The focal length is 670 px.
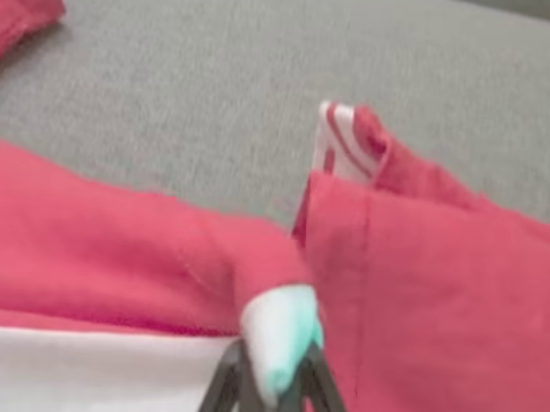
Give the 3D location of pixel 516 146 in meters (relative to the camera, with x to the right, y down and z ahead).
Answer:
(0.118, -0.028, 0.333)

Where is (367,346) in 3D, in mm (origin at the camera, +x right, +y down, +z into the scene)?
(29, 44, 204)

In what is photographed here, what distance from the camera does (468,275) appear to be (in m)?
0.215

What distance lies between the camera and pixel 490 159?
32.1 centimetres

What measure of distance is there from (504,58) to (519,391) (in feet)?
0.760

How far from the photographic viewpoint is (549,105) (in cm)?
36.0

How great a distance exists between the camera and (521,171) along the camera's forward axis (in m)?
0.320

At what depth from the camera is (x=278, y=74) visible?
0.339m

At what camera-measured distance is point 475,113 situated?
0.343 metres

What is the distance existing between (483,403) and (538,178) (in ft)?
0.494

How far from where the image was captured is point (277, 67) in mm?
342

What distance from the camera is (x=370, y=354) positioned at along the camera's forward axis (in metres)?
0.204

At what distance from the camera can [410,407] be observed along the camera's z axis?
0.664ft

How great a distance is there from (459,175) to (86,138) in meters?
0.165

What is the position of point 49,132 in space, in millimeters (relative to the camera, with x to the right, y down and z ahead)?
(-94, -30, 282)
